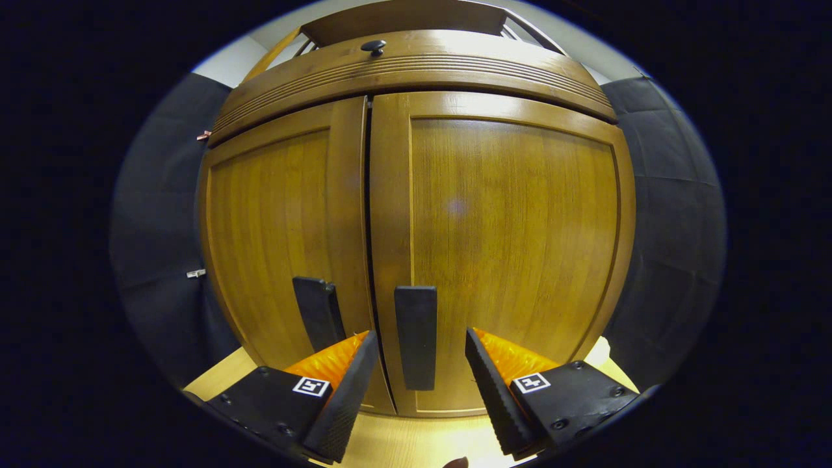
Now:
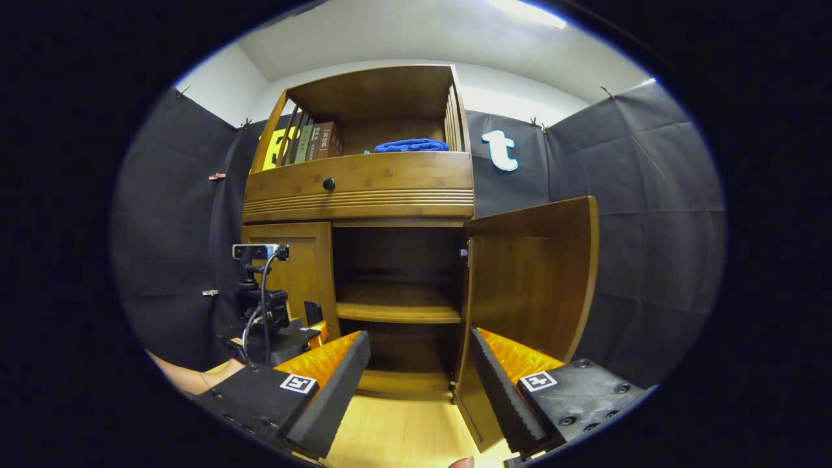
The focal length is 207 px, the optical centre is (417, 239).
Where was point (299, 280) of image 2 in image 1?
[288, 228]
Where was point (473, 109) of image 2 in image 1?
[510, 58]
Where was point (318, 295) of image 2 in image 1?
[331, 260]
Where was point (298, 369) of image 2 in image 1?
on the gripper
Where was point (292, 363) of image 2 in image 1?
on the gripper
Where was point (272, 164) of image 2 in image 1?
hidden
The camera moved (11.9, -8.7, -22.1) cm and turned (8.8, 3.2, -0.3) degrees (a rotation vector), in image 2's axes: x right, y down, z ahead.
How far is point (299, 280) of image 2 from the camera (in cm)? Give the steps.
Match in image 1: (288, 228)
Lens distortion: too large to triangulate
Depth by eye: about 38.4 cm
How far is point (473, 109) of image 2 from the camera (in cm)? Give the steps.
Match in image 1: (510, 58)
Lens distortion: too large to triangulate
Depth by eye: about 97.9 cm
